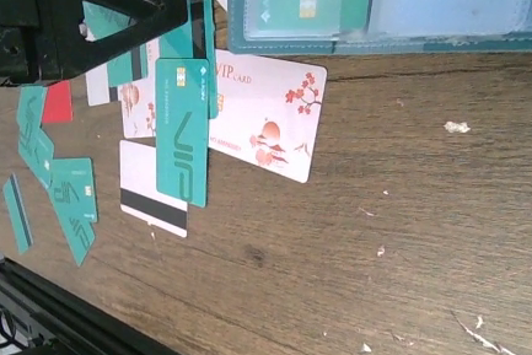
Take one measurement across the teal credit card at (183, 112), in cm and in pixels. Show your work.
Physical span ~ 8.4 cm
Opposite edges: (183, 59), (183, 199)
Span in pixels = 199 - 59 = 140 px
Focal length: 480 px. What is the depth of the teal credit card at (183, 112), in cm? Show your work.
Depth = focal length * physical span / span in pixels = 480 * 8.4 / 140 = 28.8 cm
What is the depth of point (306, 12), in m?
0.200
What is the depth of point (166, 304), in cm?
34.7
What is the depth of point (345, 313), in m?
0.228
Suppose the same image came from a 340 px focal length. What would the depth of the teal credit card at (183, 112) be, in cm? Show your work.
Depth = focal length * physical span / span in pixels = 340 * 8.4 / 140 = 20.4 cm
